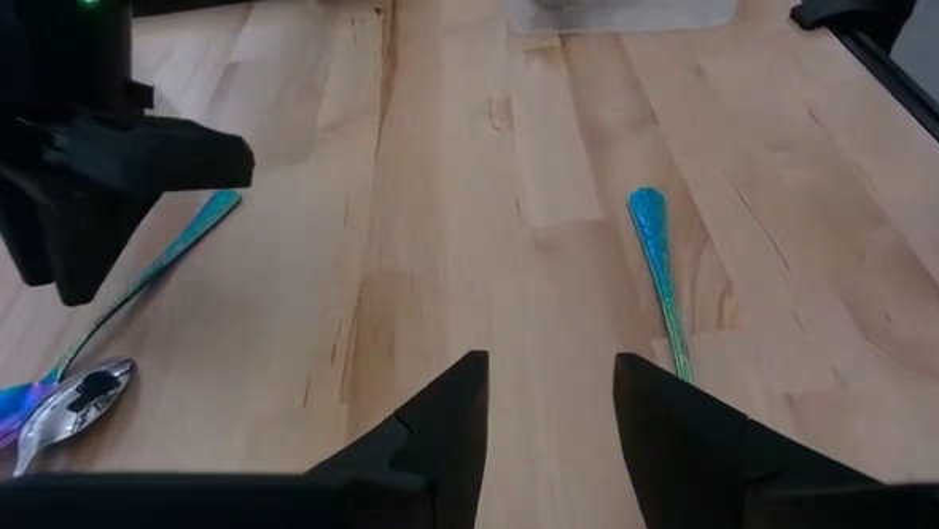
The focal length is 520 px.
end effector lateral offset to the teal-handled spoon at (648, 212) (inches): right by 2.5
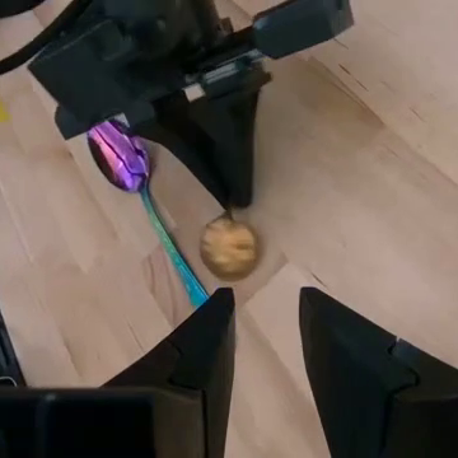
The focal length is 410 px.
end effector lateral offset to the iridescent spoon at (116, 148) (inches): left by 3.9
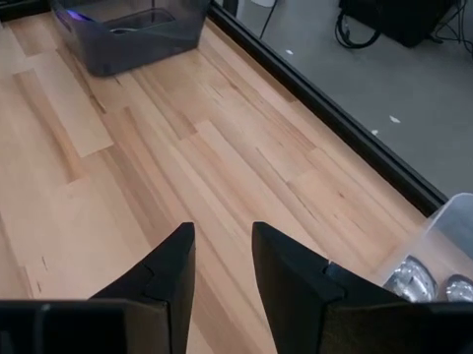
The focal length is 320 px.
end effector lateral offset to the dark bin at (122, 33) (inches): left by 4.3
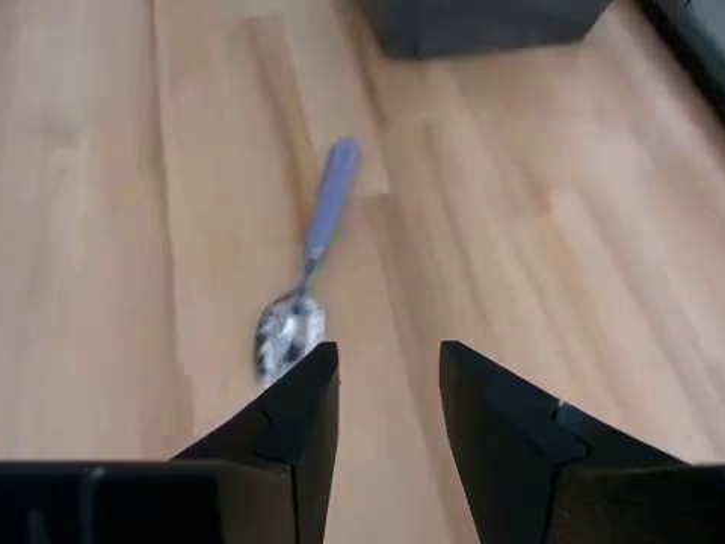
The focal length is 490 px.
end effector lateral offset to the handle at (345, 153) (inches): left by 0.6
